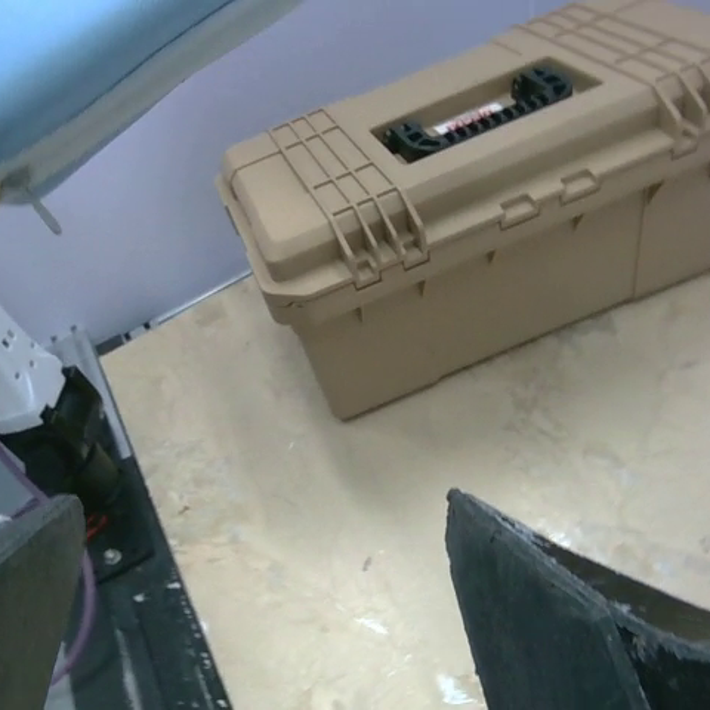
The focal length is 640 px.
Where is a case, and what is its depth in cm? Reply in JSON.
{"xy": [514, 194], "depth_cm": 47.6}
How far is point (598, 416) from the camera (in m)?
0.535
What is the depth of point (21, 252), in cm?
78.1
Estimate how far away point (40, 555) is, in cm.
11.5
